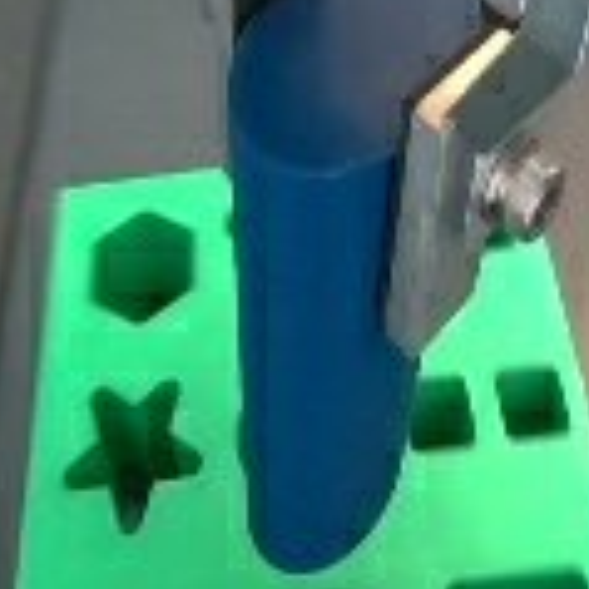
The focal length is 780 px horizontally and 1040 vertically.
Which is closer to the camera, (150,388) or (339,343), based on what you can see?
(339,343)

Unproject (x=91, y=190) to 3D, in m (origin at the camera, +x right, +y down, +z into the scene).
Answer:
(-0.101, -0.038, 0.389)

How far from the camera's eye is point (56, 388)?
332 mm

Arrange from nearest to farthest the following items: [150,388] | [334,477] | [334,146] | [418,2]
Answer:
[334,146] → [418,2] → [334,477] → [150,388]

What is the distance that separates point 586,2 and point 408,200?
0.033 metres

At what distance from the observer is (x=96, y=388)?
33.1 cm

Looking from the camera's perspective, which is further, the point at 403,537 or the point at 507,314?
the point at 507,314

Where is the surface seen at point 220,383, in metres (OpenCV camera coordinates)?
(-0.031, 0.029, 0.328)

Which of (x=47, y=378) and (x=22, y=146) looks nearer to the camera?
(x=47, y=378)

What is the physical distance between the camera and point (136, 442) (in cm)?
34.4

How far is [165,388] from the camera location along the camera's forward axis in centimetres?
33.3

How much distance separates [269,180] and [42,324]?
0.318 metres

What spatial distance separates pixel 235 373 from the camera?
0.331 m

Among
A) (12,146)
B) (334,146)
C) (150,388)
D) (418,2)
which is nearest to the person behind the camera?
(334,146)

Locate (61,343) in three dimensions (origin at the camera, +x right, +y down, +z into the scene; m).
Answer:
(-0.103, 0.017, 0.343)

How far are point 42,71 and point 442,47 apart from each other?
429 millimetres

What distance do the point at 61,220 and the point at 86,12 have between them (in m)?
0.206

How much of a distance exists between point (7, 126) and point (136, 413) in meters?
0.207

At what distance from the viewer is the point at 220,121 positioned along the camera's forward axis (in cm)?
48.5

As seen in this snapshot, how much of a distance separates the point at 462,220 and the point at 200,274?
250mm

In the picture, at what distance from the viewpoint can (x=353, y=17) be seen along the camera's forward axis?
0.142 m

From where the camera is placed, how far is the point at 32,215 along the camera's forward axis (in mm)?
454

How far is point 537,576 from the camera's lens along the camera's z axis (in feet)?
0.925
